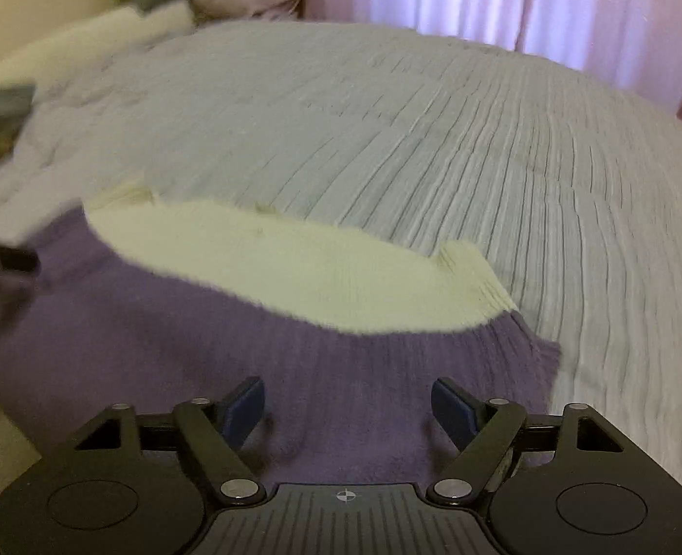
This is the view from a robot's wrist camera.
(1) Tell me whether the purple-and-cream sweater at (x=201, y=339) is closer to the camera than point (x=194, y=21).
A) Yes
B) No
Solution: A) Yes
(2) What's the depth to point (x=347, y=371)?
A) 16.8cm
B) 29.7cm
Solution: A) 16.8cm
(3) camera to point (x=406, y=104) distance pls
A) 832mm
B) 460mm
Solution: B) 460mm
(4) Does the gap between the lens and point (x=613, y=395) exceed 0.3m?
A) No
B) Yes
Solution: A) No
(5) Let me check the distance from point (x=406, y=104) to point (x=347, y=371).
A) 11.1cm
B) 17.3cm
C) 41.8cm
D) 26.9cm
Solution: C) 41.8cm
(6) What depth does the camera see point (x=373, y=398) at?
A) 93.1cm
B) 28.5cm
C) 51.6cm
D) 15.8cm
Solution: D) 15.8cm
